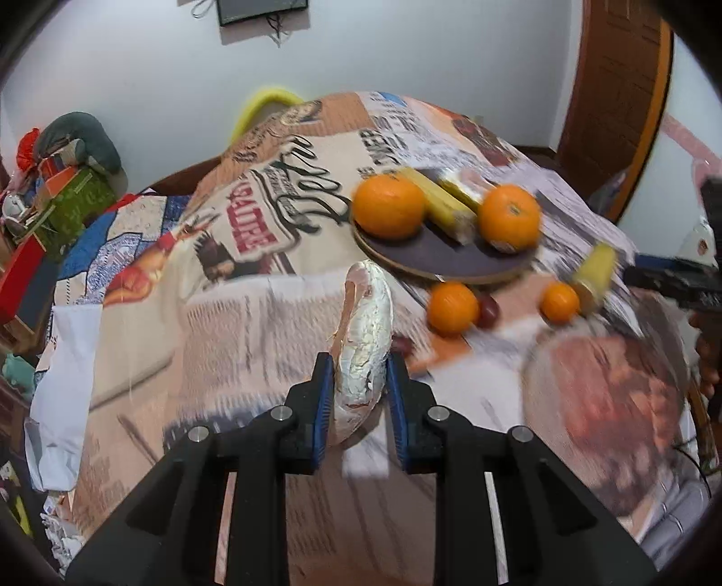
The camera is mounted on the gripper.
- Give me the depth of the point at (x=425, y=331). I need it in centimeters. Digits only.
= 19.2
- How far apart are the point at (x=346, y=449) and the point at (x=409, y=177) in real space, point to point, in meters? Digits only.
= 0.251
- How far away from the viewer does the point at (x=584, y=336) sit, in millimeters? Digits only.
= 171
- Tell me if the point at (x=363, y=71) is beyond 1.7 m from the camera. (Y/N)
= N
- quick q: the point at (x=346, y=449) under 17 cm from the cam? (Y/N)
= Y
